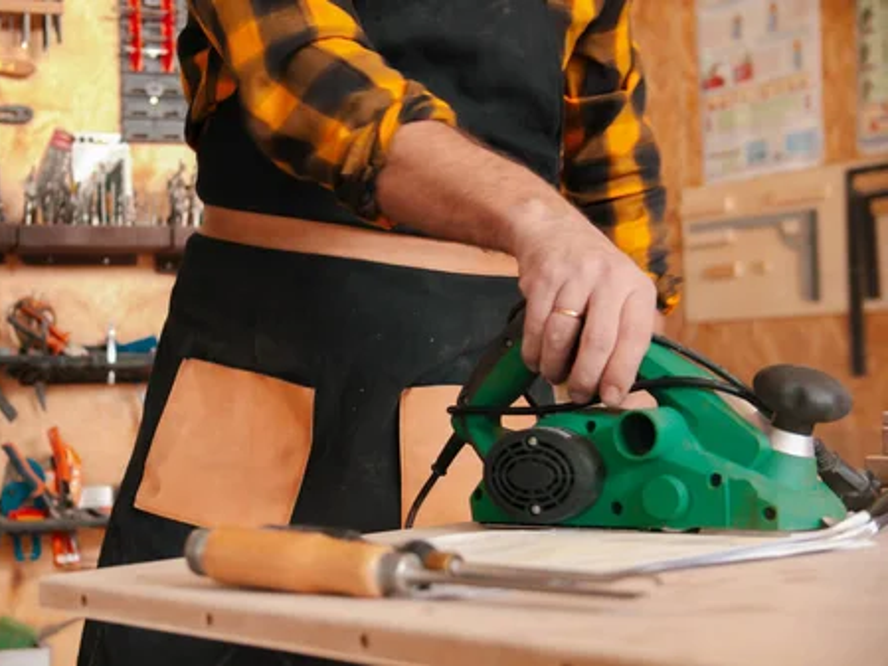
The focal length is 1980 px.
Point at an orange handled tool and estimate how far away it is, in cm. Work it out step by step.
Location: (30, 477)
Opposite edges: (4, 443), (56, 510)
Apparent size = √((56 − 4)² + (510 − 443)²) = 85 px
Physical size ≈ 10.3 cm
Distance from the camera = focal length × physical size ÷ apparent size = 1980 × 10.3 ÷ 85 = 239.9 cm
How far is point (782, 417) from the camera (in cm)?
122.1
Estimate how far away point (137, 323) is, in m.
2.573
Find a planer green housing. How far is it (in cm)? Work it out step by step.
Location: (653, 449)
Opposite edges: (455, 433), (811, 453)
Apparent size = √((811 − 455)² + (453 − 433)²) = 357 px
Physical size ≈ 22.1 cm
Distance from the camera = focal length × physical size ÷ apparent size = 1980 × 22.1 ÷ 357 = 122.6 cm
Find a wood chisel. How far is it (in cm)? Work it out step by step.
Location: (358, 564)
Opposite edges: (184, 552), (635, 591)
Apparent size = √((635 − 184)² + (591 − 552)²) = 453 px
Physical size ≈ 24.3 cm
Distance from the camera = focal length × physical size ÷ apparent size = 1980 × 24.3 ÷ 453 = 106.2 cm
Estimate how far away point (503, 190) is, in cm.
120.9
